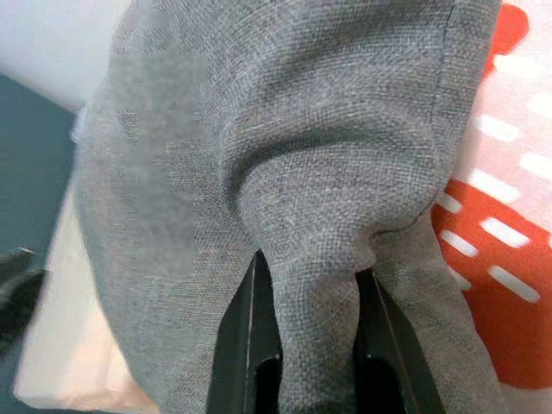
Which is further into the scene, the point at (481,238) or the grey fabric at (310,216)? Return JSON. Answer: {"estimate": "point at (481,238)"}
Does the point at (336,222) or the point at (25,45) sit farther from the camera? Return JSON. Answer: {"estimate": "point at (25,45)"}
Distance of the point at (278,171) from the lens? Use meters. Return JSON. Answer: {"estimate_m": 0.075}
